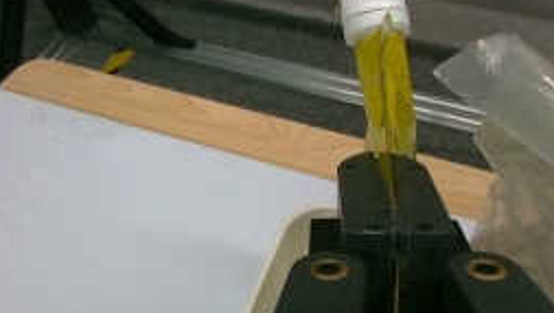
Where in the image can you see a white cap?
(375, 1)

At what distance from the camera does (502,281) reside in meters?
0.066

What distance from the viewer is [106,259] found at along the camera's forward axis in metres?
0.356

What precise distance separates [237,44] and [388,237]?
138.2 cm

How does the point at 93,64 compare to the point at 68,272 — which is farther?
the point at 93,64

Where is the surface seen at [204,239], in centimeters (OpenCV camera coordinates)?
(-5.2, 6.1, 35.6)

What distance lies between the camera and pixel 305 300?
0.065 m

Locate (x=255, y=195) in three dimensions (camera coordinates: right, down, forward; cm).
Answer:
(-1.6, 3.1, 37.4)

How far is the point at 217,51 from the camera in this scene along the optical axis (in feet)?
4.595

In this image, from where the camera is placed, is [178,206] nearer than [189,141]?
Yes

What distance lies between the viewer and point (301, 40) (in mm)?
1404

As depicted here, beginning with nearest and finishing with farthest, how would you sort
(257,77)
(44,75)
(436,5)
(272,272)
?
(272,272)
(44,75)
(257,77)
(436,5)

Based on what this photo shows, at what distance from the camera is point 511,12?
1.391 m

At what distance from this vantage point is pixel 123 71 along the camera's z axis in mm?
1383

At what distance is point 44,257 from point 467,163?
3.193 feet

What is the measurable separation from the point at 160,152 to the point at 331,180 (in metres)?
0.145

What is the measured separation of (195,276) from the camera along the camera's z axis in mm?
340

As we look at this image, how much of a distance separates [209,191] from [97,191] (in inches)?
3.48
